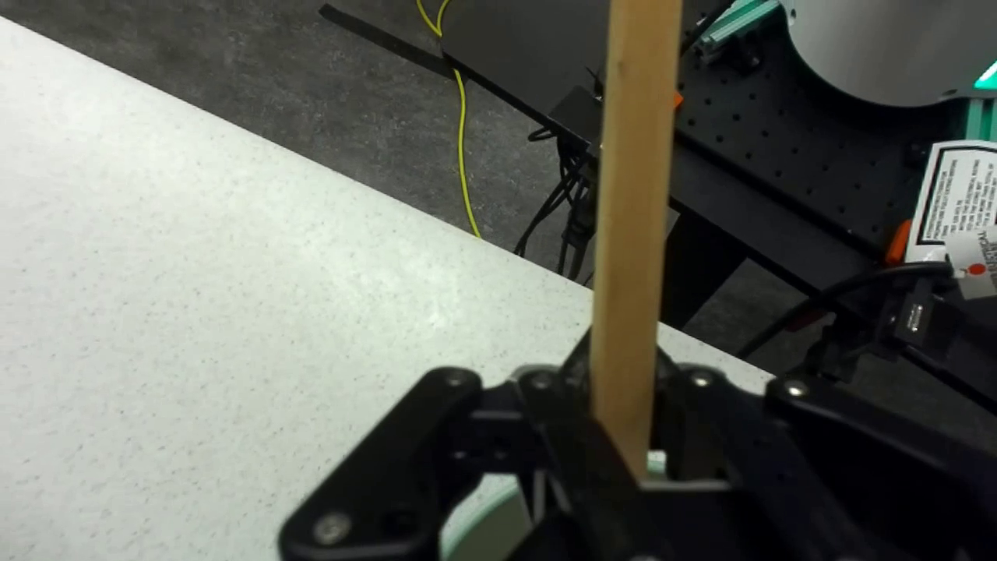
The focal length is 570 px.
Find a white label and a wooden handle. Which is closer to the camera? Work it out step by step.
White label: pixel (956, 205), depth: about 37.1 cm
Wooden handle: pixel (611, 365), depth: about 13.8 cm
Comparison: 13.8 < 37.1
Closer to the camera: wooden handle
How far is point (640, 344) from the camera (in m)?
0.138
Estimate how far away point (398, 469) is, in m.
0.096
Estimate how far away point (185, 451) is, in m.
0.312
